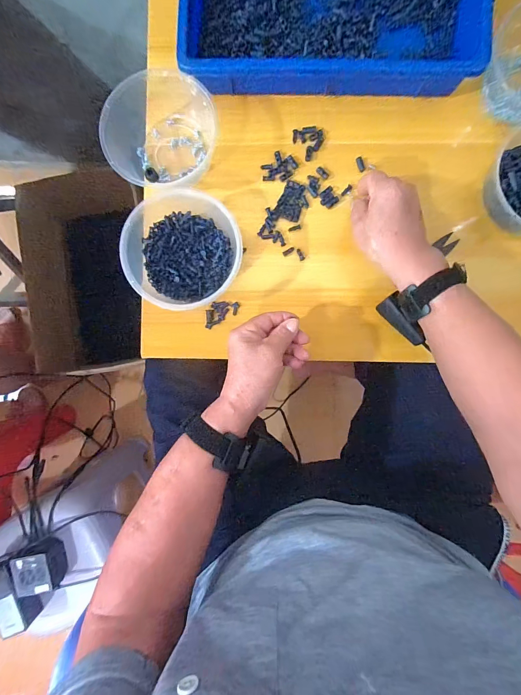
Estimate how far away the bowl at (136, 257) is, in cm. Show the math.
Edges: (119, 250), (243, 250)
Real span ≈ 15.9 cm
Span in the image = 243 - 119 = 124 px
Focal length ≈ 310 px
Distance = focal length × real span / span in the image = 310 × 15.9 / 124 = 39.8 cm
